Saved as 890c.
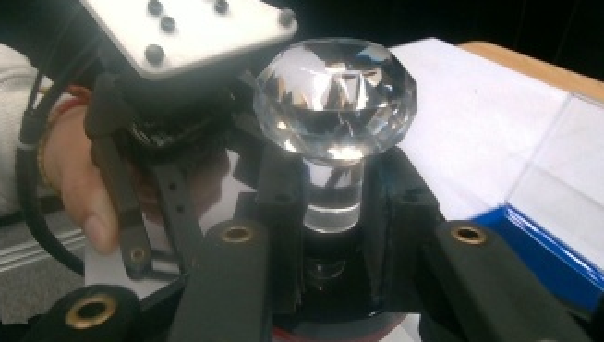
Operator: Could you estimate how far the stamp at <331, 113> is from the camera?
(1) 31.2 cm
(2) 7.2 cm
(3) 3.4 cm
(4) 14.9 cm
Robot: 2
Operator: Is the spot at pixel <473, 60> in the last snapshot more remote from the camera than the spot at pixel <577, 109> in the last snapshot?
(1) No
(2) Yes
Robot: 2
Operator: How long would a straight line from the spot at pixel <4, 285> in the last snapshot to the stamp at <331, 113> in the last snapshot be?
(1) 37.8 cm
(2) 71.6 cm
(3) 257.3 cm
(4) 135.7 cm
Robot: 4
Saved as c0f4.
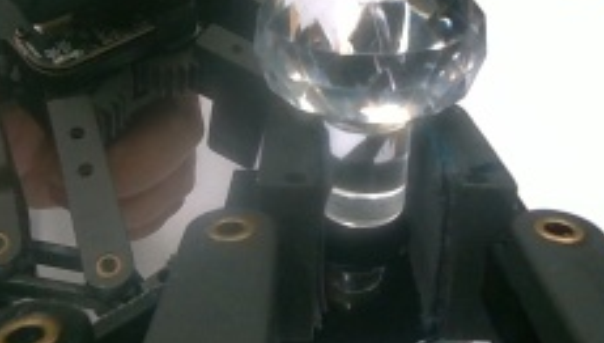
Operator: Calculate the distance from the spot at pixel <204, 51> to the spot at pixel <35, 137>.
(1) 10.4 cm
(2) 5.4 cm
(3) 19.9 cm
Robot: 2
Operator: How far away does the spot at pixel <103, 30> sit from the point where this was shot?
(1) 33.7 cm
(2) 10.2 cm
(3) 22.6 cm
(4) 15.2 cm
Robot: 4
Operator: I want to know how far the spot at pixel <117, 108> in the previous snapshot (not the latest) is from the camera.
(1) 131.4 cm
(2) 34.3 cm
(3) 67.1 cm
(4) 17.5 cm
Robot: 4
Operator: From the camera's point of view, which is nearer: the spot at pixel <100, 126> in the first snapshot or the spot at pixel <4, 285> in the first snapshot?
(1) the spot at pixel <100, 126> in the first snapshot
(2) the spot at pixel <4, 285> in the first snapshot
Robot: 1
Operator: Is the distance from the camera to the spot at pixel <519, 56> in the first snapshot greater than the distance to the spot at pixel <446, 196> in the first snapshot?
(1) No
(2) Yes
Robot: 2
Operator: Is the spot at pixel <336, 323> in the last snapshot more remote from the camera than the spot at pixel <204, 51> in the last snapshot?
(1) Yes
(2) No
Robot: 2
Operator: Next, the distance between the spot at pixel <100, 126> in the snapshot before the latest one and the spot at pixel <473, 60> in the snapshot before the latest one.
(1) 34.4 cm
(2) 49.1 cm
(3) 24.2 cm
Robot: 2
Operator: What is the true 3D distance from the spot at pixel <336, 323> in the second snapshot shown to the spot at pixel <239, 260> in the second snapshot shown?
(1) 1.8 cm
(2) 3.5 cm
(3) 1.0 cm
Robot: 2
